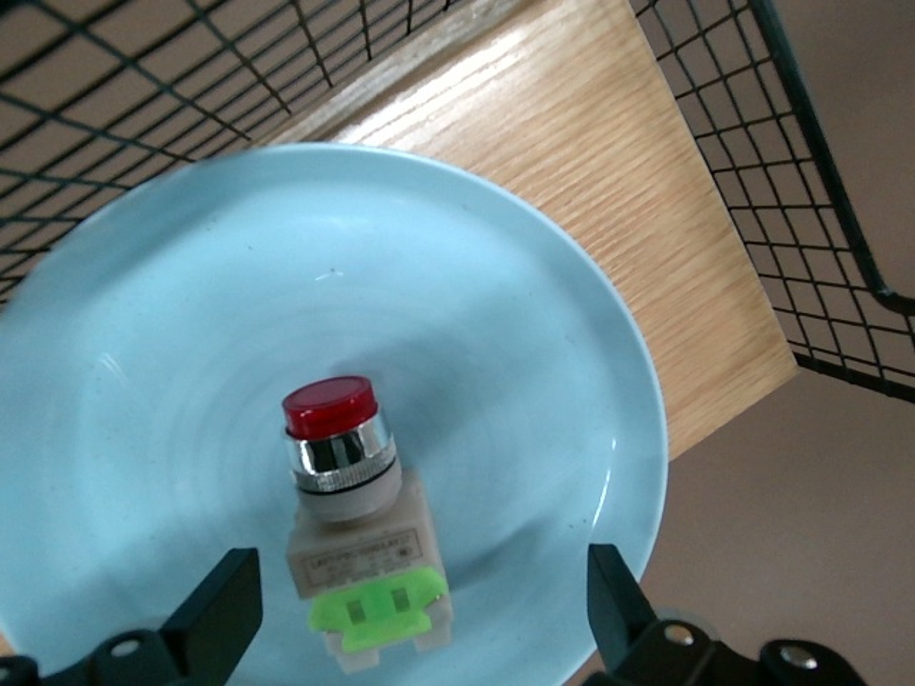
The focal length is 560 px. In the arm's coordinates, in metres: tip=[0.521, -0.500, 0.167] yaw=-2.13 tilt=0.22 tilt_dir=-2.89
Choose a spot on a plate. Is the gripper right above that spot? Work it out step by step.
Plate: pixel (246, 277)
Spot straight below the gripper: (427, 558)
Error right in the image ≈ -0.044 m
Error up in the image ≈ 0.083 m
Image right, in the arm's axes = (cos(yaw), sin(yaw)) = (cos(-2.13), sin(-2.13)) = (-0.531, -0.848)
Image up, in the arm's axes = (-sin(yaw), cos(yaw)) = (0.848, -0.531)
Move = error right · image right + error up · image up = -0.044 · (-0.531, -0.848) + 0.083 · (0.848, -0.531) = (0.094, -0.007) m
Goal = tip + move = (0.521, -0.500) + (0.094, -0.007) = (0.615, -0.507) m
Length of the move = √(0.094² + (-0.007)²) = 0.094 m
Lined up (within 0.02 m)? 0.094 ≥ 0.02, so no
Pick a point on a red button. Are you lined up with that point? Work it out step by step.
Red button: pixel (325, 408)
Spot straight below the gripper: (427, 558)
Error right in the image ≈ -0.024 m
Error up in the image ≈ 0.053 m
Image right, in the arm's axes = (cos(yaw), sin(yaw)) = (cos(-2.13), sin(-2.13)) = (-0.531, -0.848)
Image up, in the arm's axes = (-sin(yaw), cos(yaw)) = (0.848, -0.531)
Move = error right · image right + error up · image up = -0.024 · (-0.531, -0.848) + 0.053 · (0.848, -0.531) = (0.058, -0.008) m
Goal = tip + move = (0.521, -0.500) + (0.058, -0.008) = (0.579, -0.508) m
Length of the move = √(0.058² + (-0.008)²) = 0.059 m
Lined up (within 0.02 m)? 0.059 ≥ 0.02, so no
